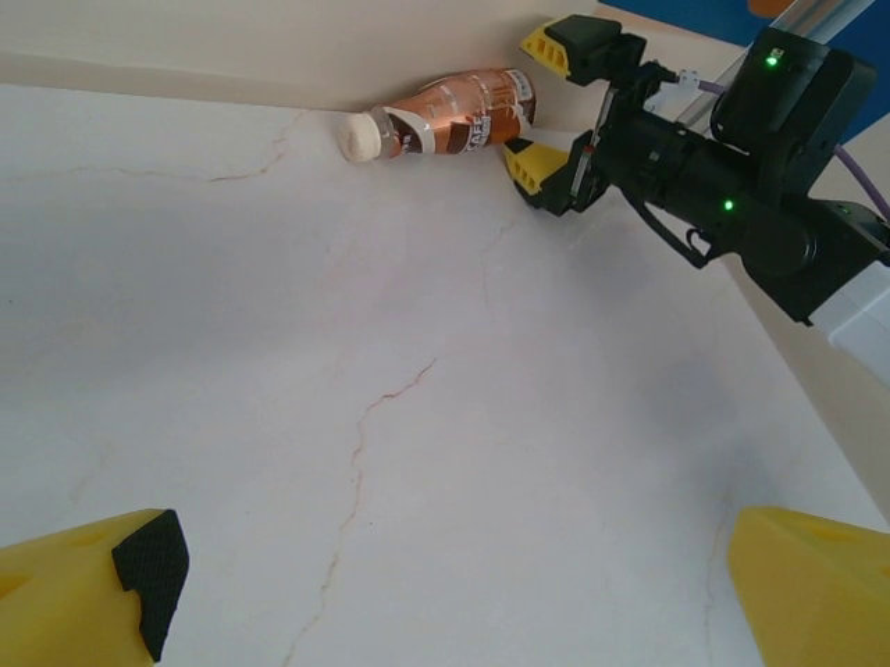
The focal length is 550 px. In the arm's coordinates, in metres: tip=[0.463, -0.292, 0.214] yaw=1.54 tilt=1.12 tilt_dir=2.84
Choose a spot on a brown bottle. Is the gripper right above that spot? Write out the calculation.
Brown bottle: pixel (452, 114)
Spot straight below the gripper: (240, 635)
Error right in the image ≈ 0.073 m
Error up in the image ≈ 0.342 m
Image right, in the arm's axes = (cos(yaw), sin(yaw)) = (cos(1.54), sin(1.54)) = (0.031, 1.000)
Image up, in the arm's axes = (-sin(yaw), cos(yaw)) = (-1.000, 0.031)
Move = error right × image right + error up × image up = 0.073 × (0.031, 1.000) + 0.342 × (-1.000, 0.031) = (-0.340, 0.084) m
New position = tip + move = (0.463, -0.292) + (-0.340, 0.084) = (0.123, -0.208) m
Distance to move = √((-0.340)² + 0.084²) = 0.350 m
Lined up (within 0.02 m)? 0.350 ≥ 0.02, so no
